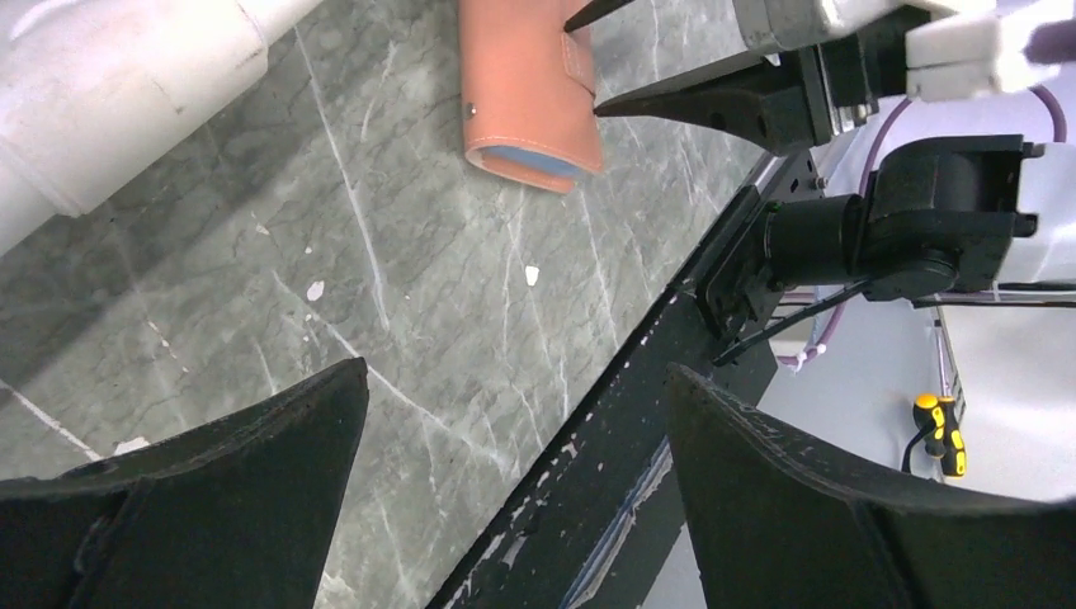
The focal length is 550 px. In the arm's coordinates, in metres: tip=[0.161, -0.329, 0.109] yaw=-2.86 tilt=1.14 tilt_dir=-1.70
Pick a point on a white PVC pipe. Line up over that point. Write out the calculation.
White PVC pipe: at (121, 69)
Going straight down, the gripper lands at: (369, 366)
Offset right in the picture ≈ -0.089 m
Offset up in the picture ≈ 0.066 m
Picture right, in the arm's axes = (cos(yaw), sin(yaw)) = (cos(-2.86), sin(-2.86)) = (-0.961, -0.278)
Picture up, in the arm's axes = (-sin(yaw), cos(yaw)) = (0.278, -0.961)
Move = offset right · picture right + offset up · picture up = -0.089 · (-0.961, -0.278) + 0.066 · (0.278, -0.961) = (0.104, -0.039) m
New position = tip + move = (0.161, -0.329) + (0.104, -0.039) = (0.265, -0.368) m
Distance to move = √(0.104² + (-0.039)²) = 0.111 m
Lined up to begin with (within 0.02 m)? 0.111 ≥ 0.02, so no
